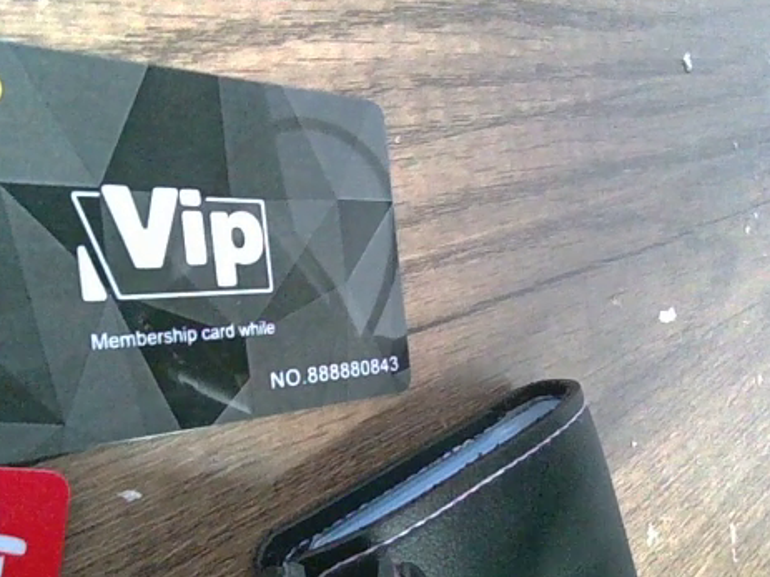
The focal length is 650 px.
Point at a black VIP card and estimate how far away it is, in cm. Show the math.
Location: (85, 251)
Edges: (86, 55), (129, 438)
Size in the image = √((129 − 86)² + (438 − 55)²) = 385 px
Actual size ≈ 5.4 cm
Depth = focal length × actual size / size in the image = 650 × 5.4 / 385 = 9.1 cm
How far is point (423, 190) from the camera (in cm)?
12.7
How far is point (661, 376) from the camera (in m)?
0.177
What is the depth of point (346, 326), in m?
0.114
